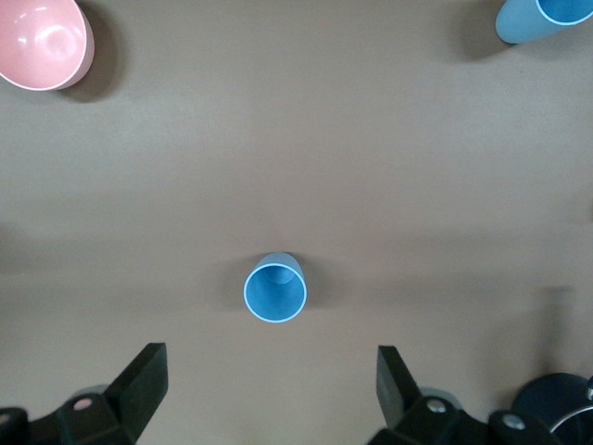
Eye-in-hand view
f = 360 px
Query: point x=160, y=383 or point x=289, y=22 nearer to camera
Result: That's point x=160, y=383.
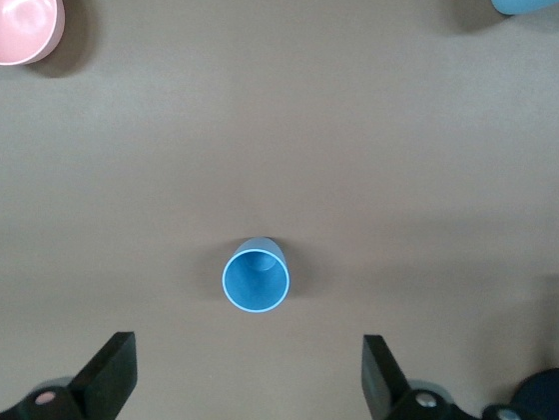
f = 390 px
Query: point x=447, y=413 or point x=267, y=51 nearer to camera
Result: That's point x=447, y=413.
